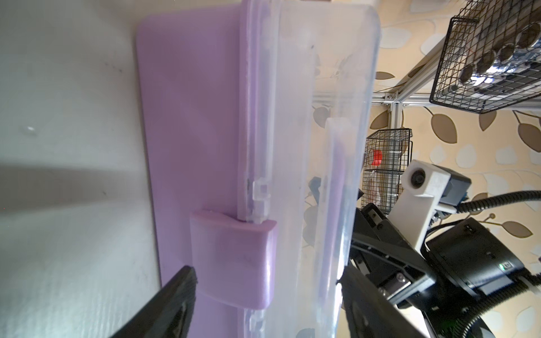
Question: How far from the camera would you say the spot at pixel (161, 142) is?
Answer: Approximately 11.1 cm.

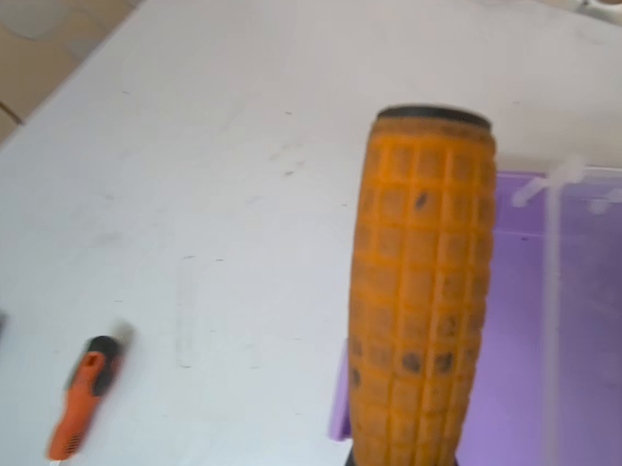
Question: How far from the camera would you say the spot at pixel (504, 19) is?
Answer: Approximately 33.8 cm.

